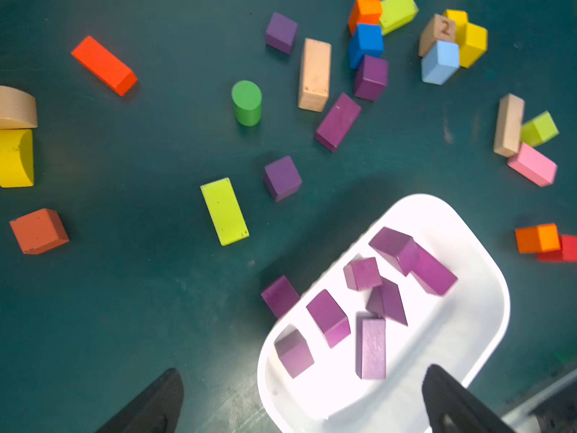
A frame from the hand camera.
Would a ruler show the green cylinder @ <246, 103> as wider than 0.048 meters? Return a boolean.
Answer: False
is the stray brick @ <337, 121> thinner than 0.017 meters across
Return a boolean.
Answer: False
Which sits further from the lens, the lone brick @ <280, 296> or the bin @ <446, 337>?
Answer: bin
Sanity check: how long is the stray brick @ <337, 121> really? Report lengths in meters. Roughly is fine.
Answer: 0.06
